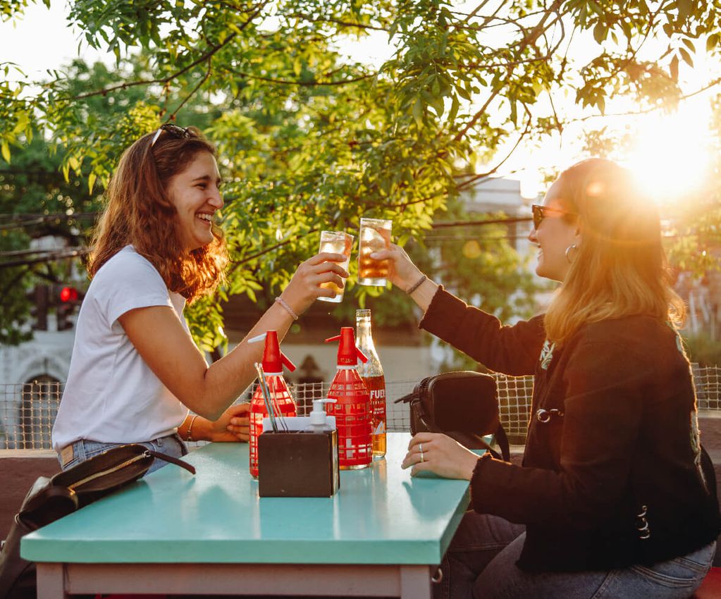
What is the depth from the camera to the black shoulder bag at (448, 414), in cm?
231.4
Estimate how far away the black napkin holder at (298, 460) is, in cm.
160.0
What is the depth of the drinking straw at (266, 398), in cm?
166.0
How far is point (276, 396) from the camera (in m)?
1.807
